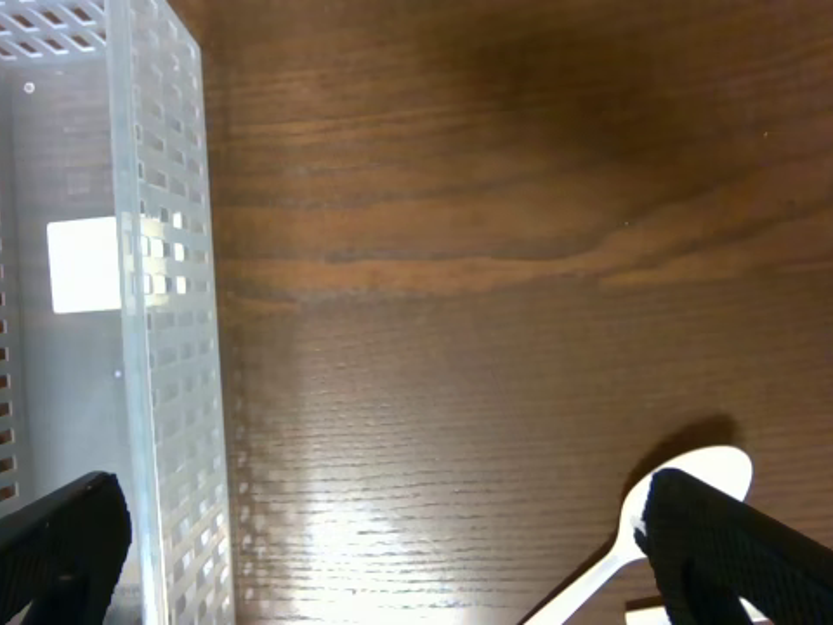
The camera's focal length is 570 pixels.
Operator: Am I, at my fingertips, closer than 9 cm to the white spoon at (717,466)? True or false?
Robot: False
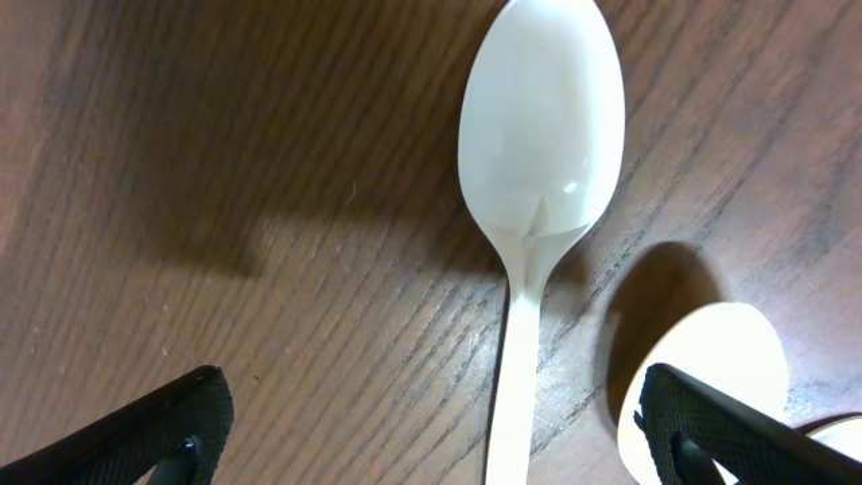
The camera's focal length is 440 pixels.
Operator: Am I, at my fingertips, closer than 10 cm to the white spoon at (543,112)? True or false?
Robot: True
